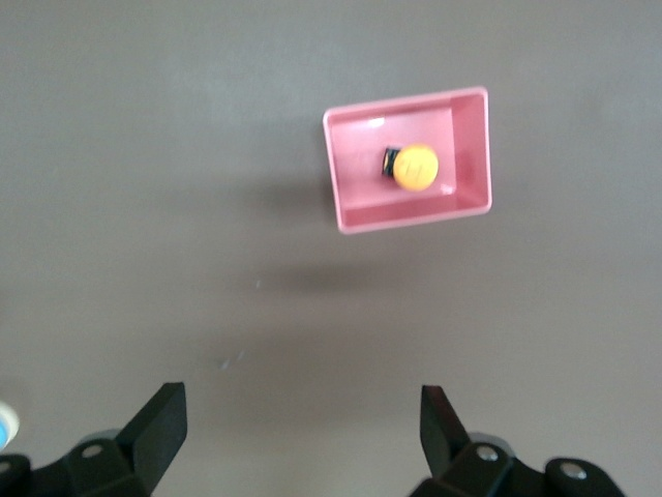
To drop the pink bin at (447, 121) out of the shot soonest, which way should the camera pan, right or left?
Left
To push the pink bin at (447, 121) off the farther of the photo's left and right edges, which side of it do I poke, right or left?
Right
